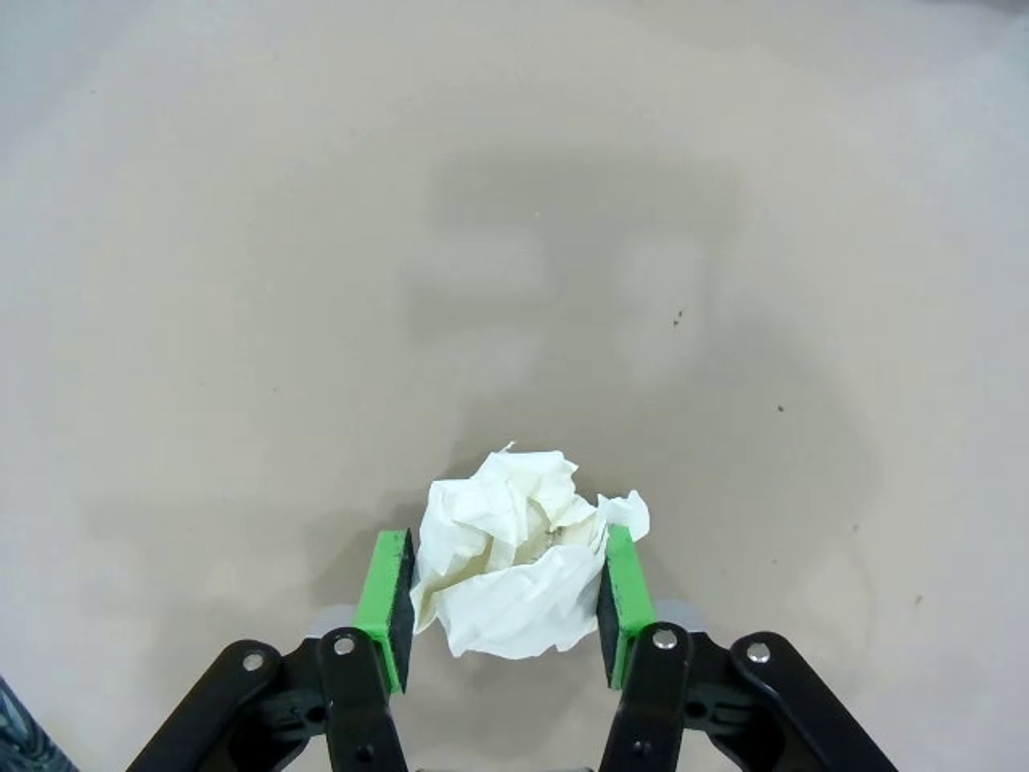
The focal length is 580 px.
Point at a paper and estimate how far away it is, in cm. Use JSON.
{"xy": [508, 562], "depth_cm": 12.9}
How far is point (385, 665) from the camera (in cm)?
10.5
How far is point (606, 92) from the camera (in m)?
0.13
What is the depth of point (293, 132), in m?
0.14
